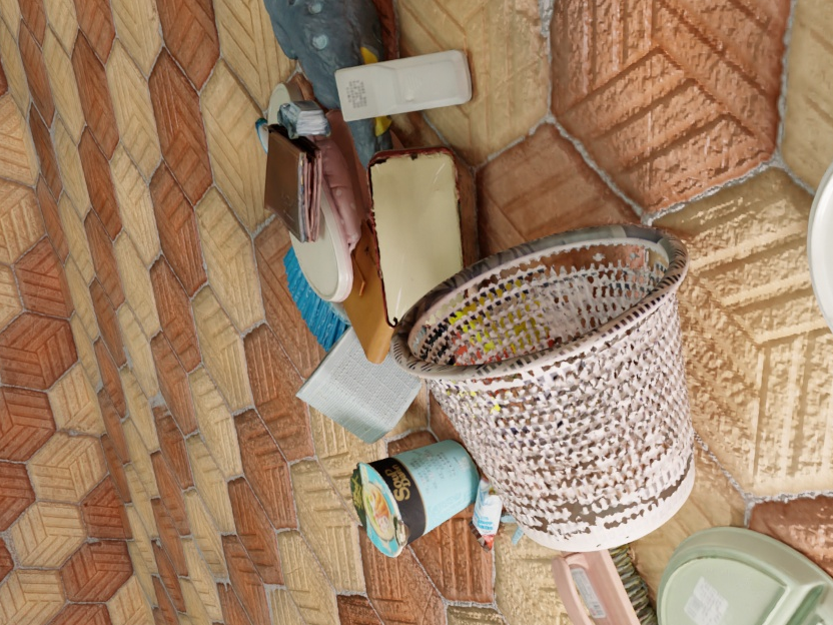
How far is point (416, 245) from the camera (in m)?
0.840
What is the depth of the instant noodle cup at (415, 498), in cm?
103.6
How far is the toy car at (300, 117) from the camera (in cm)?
95.8
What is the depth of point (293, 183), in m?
0.960
